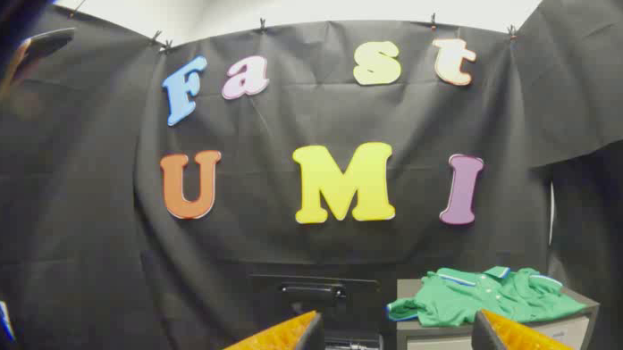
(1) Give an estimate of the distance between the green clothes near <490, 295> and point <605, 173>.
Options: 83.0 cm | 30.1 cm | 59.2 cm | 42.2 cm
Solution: 59.2 cm
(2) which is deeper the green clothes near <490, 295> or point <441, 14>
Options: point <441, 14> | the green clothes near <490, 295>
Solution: point <441, 14>
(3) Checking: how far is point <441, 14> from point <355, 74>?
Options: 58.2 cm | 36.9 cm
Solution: 58.2 cm
